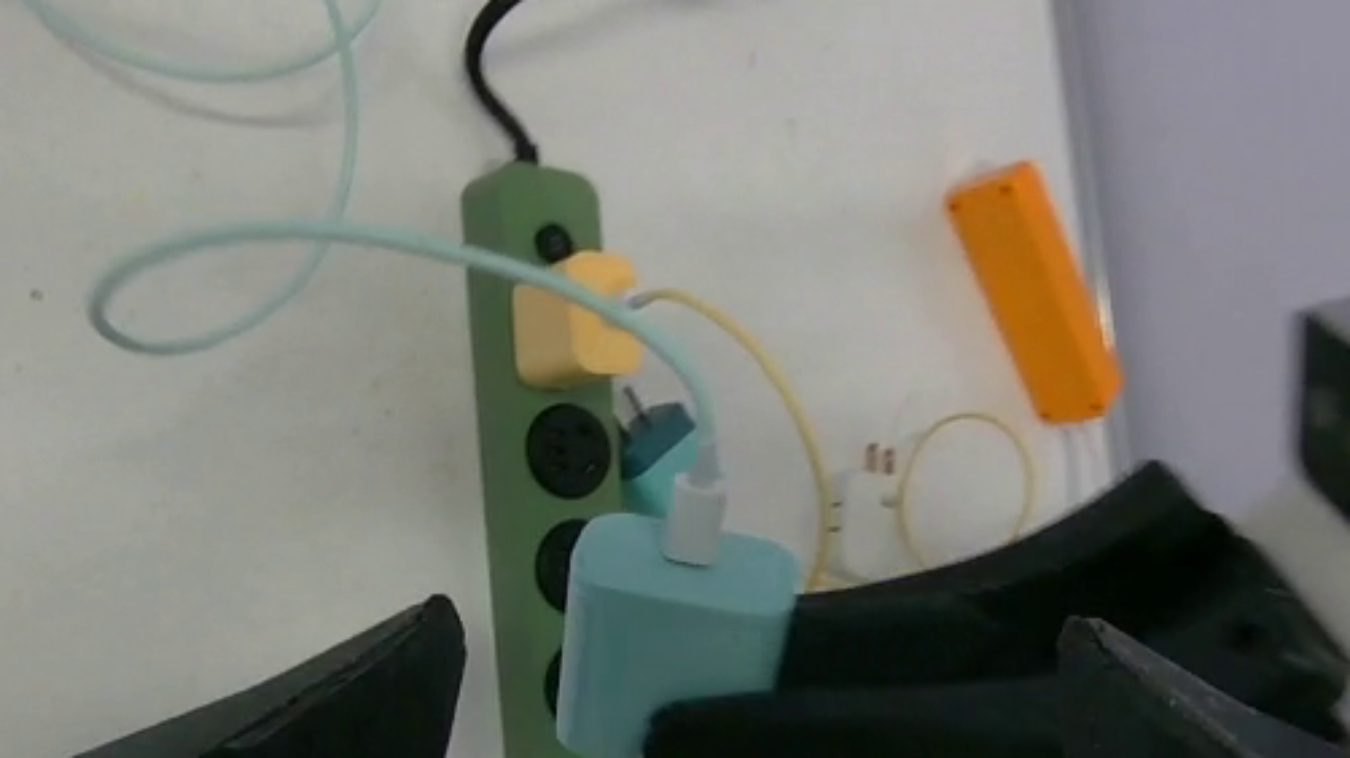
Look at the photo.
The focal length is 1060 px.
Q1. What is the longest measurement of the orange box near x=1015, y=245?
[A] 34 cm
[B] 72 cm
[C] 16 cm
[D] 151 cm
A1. C

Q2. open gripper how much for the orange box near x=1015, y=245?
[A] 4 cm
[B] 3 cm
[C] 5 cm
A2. C

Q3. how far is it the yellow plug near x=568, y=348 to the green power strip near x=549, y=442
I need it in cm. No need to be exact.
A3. 5 cm.

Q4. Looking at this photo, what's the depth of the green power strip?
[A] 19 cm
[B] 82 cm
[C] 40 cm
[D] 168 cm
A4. C

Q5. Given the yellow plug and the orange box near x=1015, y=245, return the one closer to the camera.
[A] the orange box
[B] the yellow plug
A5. B

